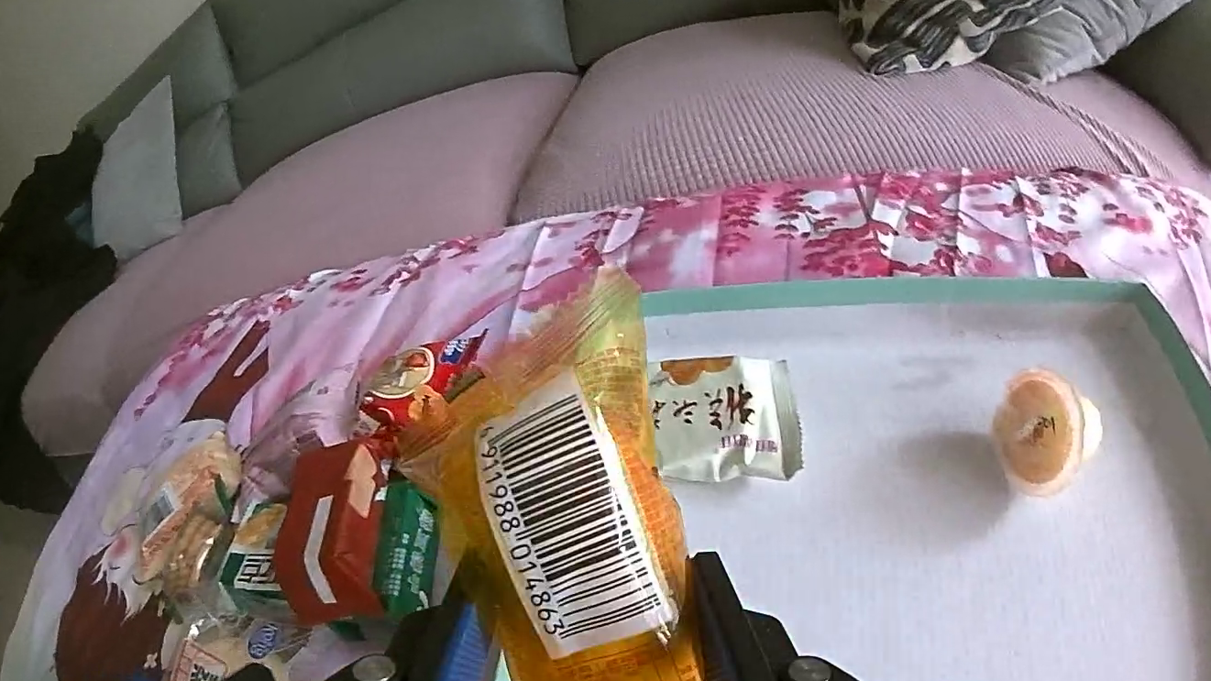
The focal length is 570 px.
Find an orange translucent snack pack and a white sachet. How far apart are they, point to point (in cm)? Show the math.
Orange translucent snack pack: at (576, 531), depth: about 9.6 cm
White sachet: at (727, 434), depth: about 20.6 cm
Offset in the image plane: about 5.6 cm
Depth offset = 20.6 - 9.6 = 11.0 cm
Straight-line distance = sqrt(offset in the image plane^2 + depth offset^2) = sqrt(5.6^2 + 11.0^2) = 12.3 cm
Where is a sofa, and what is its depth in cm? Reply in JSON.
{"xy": [411, 173], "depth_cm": 58.3}
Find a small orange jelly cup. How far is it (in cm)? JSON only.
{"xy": [1043, 439], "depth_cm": 15.2}
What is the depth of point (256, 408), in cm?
34.6
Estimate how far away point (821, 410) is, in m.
0.22
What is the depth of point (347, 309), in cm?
39.2
